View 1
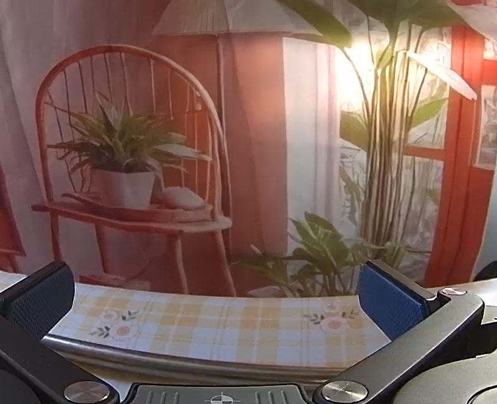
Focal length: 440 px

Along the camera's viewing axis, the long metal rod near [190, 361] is 45.2 centimetres out.
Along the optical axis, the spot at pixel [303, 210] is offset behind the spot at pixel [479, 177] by 11.1 centimetres.
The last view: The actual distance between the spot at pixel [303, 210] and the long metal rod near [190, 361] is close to 43.4 centimetres.
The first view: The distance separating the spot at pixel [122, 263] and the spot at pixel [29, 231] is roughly 25.4 centimetres.
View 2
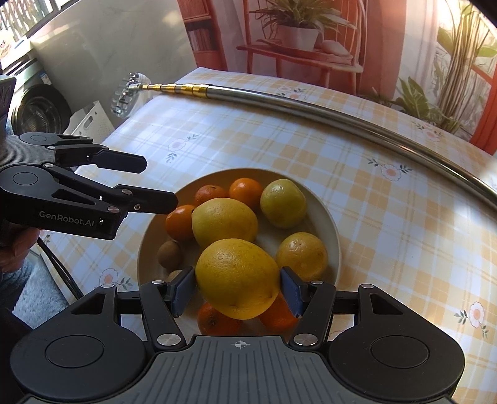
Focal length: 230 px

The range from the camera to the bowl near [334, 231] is 20.3 centimetres.
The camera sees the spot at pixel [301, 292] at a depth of 9.5 centimetres.
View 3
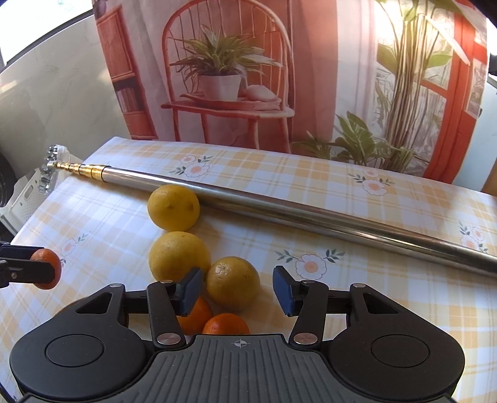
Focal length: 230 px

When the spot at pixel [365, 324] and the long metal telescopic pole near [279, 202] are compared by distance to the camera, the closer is the spot at pixel [365, 324].
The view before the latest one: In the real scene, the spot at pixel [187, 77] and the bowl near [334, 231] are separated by 56.0 centimetres, point to point.
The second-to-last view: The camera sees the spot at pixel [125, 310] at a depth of 8.1 centimetres.
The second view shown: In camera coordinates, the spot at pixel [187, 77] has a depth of 53.4 centimetres.
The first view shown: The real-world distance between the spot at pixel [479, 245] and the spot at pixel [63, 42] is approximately 88.8 centimetres.
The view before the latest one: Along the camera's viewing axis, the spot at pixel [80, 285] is 24.6 centimetres out.
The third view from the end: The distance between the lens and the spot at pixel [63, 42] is 74.2 centimetres.
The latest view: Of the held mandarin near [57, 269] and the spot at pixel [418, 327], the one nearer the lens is the spot at pixel [418, 327].
